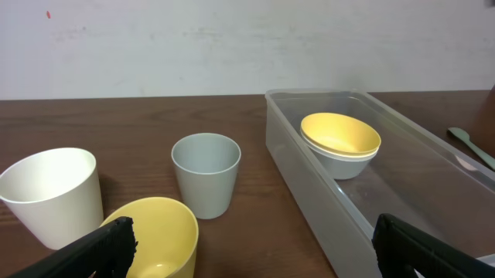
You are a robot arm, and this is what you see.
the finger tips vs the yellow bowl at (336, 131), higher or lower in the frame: lower
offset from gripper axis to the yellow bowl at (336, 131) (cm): 14.5 to the right, 10.1 down
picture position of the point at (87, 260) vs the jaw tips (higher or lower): lower
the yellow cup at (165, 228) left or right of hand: left
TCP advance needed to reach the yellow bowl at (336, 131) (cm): 31.4
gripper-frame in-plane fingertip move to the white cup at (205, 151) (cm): 5.5 to the left, 8.2 down
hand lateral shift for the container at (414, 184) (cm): 22.9 to the right
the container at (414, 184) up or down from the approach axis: down
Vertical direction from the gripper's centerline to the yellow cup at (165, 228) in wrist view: down
